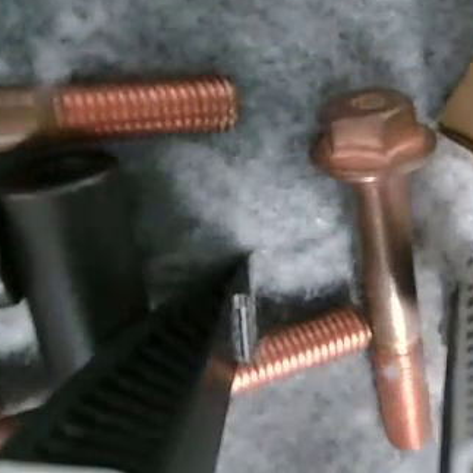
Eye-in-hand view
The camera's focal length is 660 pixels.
> From end to end, how long is the copper bolt at column 322, row 340?
about 24 millimetres
> distance the copper bolt at column 322, row 340 and the hex-head bolt at column 372, row 142
about 37 millimetres
